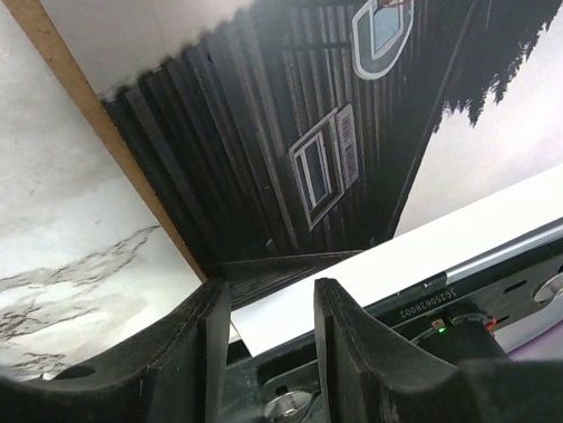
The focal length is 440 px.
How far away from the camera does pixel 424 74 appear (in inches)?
4.97

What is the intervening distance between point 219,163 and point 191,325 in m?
0.045

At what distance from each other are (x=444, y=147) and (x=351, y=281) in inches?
2.65

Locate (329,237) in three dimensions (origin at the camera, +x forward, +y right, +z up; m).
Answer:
(0.159, 0.017, -0.009)

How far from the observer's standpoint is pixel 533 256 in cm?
24.7

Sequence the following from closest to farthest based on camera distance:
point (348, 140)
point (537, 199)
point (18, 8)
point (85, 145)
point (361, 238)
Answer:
point (18, 8) < point (85, 145) < point (348, 140) < point (361, 238) < point (537, 199)

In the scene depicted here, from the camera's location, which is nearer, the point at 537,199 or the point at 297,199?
the point at 297,199

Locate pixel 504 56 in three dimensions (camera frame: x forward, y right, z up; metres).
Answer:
(0.133, 0.068, 0.047)

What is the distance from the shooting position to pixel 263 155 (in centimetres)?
12.5

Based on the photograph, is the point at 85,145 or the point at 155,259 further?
the point at 155,259

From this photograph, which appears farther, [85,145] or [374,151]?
[374,151]

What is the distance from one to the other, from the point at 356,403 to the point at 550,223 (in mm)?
206

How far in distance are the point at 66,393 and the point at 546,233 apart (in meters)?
0.250

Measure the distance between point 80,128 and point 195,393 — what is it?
0.067m

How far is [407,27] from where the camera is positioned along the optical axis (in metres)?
0.114

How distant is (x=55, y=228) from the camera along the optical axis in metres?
0.120

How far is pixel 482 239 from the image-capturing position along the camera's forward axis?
0.660 feet

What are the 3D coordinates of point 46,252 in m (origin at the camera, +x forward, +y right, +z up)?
(0.124, -0.067, -0.012)

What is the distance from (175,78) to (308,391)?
0.649ft

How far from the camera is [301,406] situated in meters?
0.254

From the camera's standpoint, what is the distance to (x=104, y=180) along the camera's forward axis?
116 millimetres

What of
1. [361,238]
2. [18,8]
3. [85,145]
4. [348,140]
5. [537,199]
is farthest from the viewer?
[537,199]

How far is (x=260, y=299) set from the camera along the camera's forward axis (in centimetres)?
16.9
